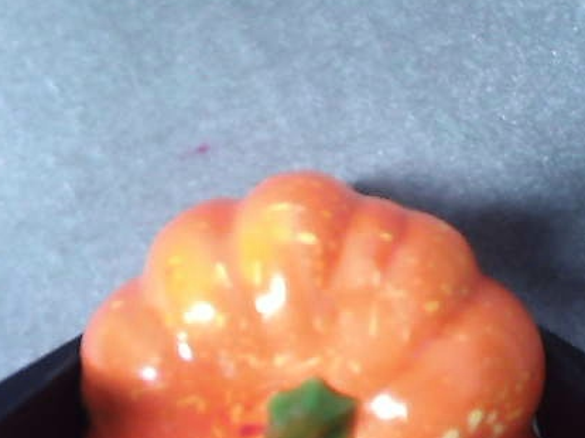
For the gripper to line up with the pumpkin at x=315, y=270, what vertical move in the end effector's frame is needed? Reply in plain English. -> Roughly 1.1 inches up.
